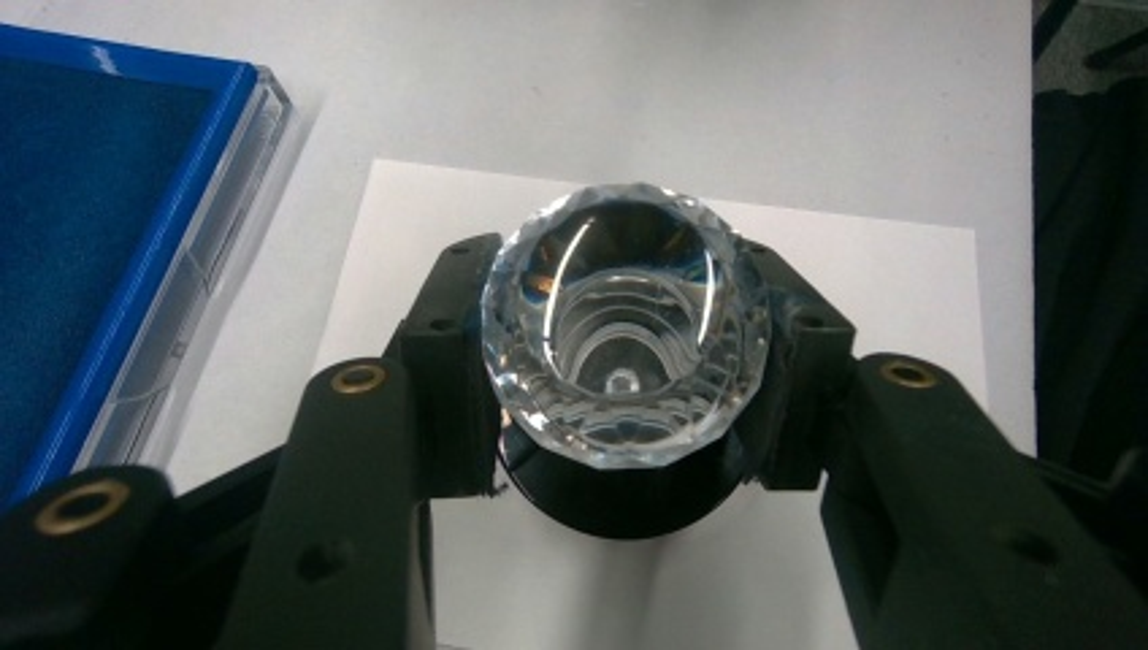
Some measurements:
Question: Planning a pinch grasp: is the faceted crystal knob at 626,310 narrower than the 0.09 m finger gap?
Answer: Yes

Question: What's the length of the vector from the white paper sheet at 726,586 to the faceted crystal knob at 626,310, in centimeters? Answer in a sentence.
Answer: The faceted crystal knob at 626,310 lies at a distance from the white paper sheet at 726,586 of about 6.0 cm.

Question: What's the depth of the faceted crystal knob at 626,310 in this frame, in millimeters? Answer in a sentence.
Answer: From the lens, the faceted crystal knob at 626,310 is about 101 mm away.

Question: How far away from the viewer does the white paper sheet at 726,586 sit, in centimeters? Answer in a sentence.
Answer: The range from the camera to the white paper sheet at 726,586 is 11.5 cm.

